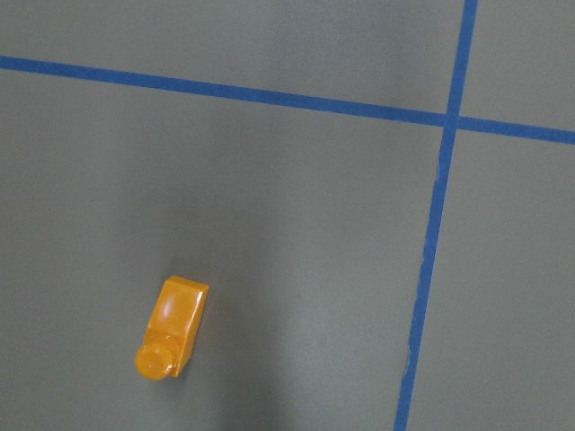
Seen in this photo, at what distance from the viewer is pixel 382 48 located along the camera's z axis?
0.321m

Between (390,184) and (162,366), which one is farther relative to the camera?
(390,184)

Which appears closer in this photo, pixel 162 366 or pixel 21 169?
pixel 162 366

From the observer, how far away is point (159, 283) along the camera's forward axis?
13.32 inches

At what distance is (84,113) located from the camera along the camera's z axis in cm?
33.2

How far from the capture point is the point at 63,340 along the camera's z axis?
344 mm

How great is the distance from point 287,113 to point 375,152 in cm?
7.6

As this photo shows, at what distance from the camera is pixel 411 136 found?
32.4 centimetres

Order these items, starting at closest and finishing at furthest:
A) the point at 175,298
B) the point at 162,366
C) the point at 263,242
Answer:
the point at 162,366
the point at 175,298
the point at 263,242

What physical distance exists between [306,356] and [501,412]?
0.164 meters

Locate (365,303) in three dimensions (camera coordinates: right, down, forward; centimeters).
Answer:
(6.1, 7.2, 33.4)

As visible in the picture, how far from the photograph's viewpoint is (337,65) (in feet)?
1.060

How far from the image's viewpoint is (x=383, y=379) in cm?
33.7

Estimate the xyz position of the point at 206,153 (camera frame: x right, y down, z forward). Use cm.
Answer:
(-6.6, -4.9, 33.1)

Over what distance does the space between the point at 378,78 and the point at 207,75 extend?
0.134 meters

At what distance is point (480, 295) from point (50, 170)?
0.359 metres

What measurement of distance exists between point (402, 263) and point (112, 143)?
25.0cm

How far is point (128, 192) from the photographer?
1.098 feet

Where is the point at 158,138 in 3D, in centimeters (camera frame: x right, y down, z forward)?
(-10.4, -6.0, 33.1)

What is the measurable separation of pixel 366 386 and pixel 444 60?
0.872 ft

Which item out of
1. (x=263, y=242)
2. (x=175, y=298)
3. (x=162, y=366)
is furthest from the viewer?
(x=263, y=242)

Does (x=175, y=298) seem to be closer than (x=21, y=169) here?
Yes

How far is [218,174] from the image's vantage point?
331mm
